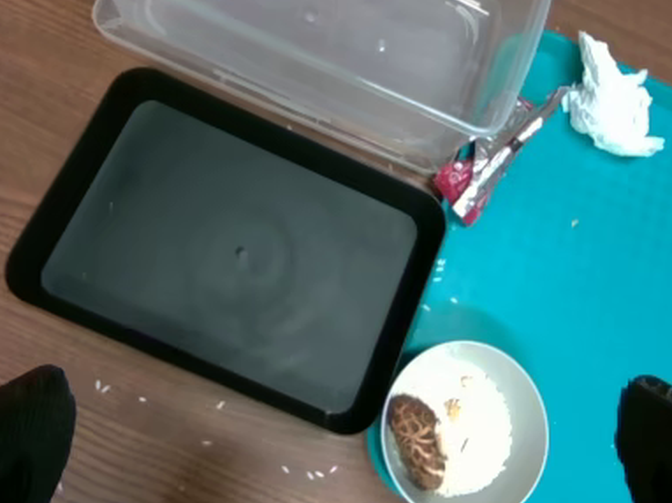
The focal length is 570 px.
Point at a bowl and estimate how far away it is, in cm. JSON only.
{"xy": [528, 466], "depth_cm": 41.0}
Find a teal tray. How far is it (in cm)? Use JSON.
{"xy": [590, 294], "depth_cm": 47.9}
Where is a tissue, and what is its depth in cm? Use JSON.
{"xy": [606, 104], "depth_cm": 48.7}
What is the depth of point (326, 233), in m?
0.448
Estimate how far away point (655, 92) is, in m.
0.531
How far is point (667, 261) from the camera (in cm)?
50.0
